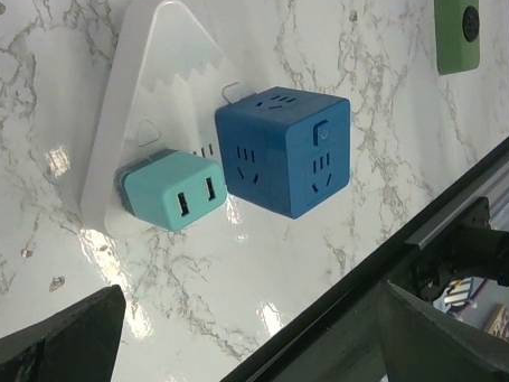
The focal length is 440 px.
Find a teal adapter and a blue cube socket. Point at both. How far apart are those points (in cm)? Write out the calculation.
Teal adapter: at (170, 188), depth: about 20.8 cm
Blue cube socket: at (284, 138), depth: about 23.4 cm
Gap across the image: about 6.4 cm
Depth gap = 23.4 - 20.8 = 2.6 cm
Total distance = sqrt(gap across the image^2 + depth gap^2) = sqrt(6.4^2 + 2.6^2) = 6.9 cm
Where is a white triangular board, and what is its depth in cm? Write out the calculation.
Location: (172, 76)
Edge pixels: (102, 108), (216, 136)
Apparent size = sqrt((216 - 102)^2 + (136 - 108)^2) = 117 px
Real size: about 6.8 cm
Distance from the camera = focal length * real size / apparent size = 440 * 6.8 / 117 = 25.6 cm
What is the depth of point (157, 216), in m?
0.219
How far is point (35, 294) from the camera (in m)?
0.252
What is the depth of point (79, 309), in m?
0.116
